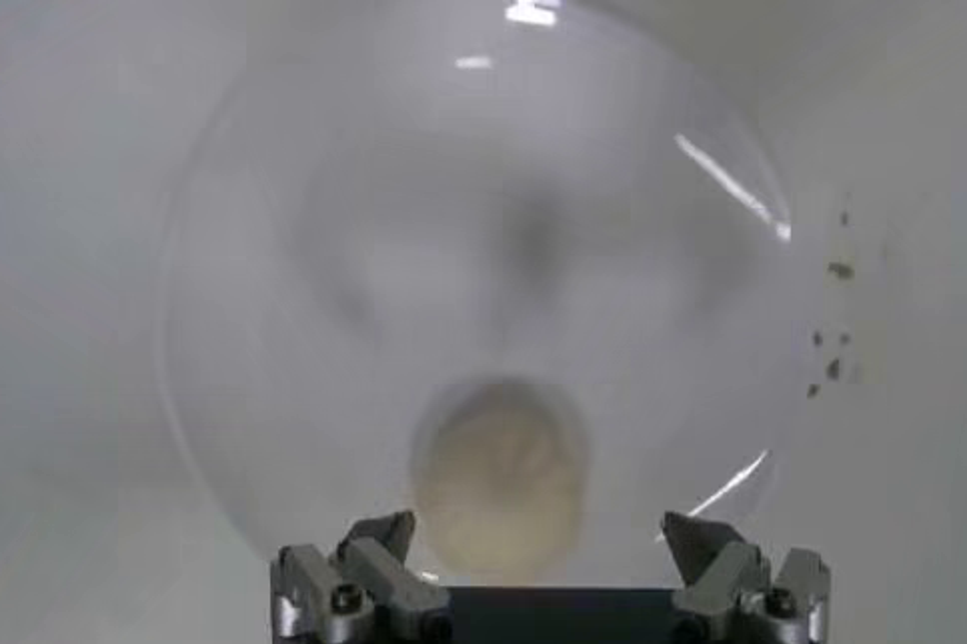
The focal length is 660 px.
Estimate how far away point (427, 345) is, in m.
0.328
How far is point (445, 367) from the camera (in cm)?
32.9
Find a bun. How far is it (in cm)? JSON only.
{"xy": [497, 477], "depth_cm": 32.8}
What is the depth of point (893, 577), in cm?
37.2
